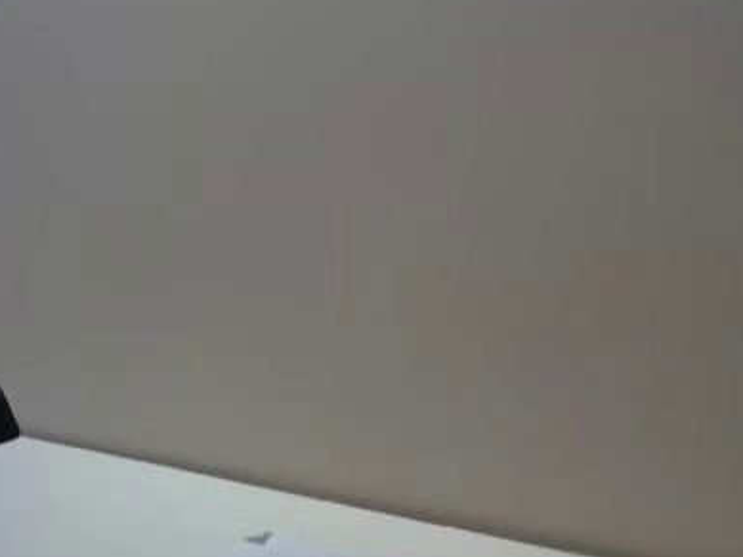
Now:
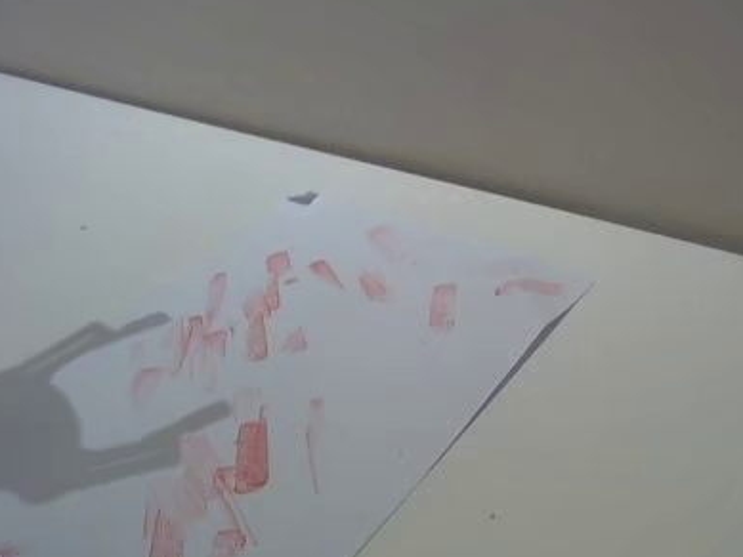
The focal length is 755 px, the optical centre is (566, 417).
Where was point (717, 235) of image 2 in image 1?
[634, 553]
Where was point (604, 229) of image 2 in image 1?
[535, 553]
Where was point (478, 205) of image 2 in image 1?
[421, 535]
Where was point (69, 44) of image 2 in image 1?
[46, 403]
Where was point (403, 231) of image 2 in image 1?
out of view
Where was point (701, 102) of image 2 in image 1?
[609, 450]
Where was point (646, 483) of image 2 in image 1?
out of view
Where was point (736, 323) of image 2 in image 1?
out of view
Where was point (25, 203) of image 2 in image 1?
out of view
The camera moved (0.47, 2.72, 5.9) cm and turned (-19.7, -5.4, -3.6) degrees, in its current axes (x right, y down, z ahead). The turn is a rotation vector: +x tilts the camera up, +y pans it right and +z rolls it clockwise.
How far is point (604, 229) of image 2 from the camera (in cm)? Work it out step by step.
Match in image 1: (535, 553)
Lens distortion: small
Without the rotation = (535, 553) rotated by (19.7, 5.4, 3.6) degrees = (607, 291)
Disparity in y = 291 - 229 = 62 px
Pixels from centre = 291 - 417 = -126 px
Depth = (focal length * move down - pixels from centre * move ahead) / disparity = (755 * 2.72 - (-126) * 5.9) / 62 = (2053.6 - (-743.4)) / 62 = 2797 / 62 = 45.1 cm
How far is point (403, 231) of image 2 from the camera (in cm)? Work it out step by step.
Match in image 1: out of view, so can't triangulate
Depth ≈ 44.7 cm
